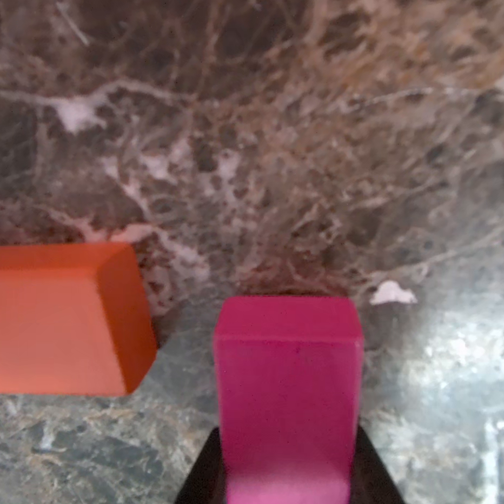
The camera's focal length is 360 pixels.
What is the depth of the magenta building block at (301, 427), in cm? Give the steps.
True span ≈ 2.8 cm
Edge pixels: (220, 427), (356, 427)
Span in pixels = 356 − 220 = 136 px
Distance from the camera = focal length × true span ÷ span in pixels = 360 × 2.8 ÷ 136 = 7.4 cm
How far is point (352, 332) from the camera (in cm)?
6.8
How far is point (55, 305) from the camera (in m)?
0.073
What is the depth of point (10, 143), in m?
0.079
